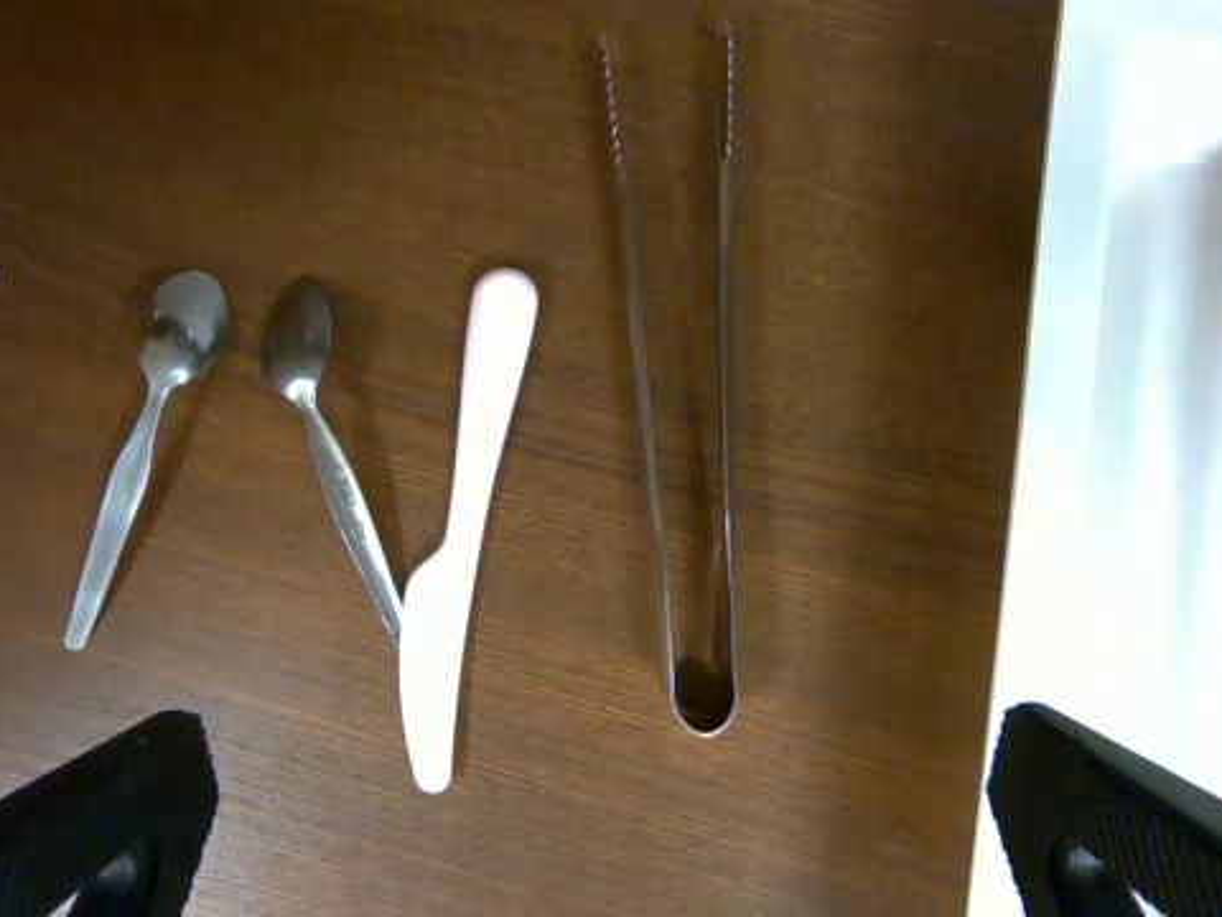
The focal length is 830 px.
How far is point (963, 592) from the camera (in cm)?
26.7
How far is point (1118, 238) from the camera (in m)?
0.26
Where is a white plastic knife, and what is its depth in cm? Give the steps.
Pixel: (439, 589)
Edges: (412, 765), (505, 269)
Apparent span = √((505 - 412)² + (765 - 269)²) = 505 px
Physical span ≈ 16.9 cm
Depth = focal length · physical span / apparent span = 830 · 16.9 / 505 = 27.8 cm
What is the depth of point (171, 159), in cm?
29.1
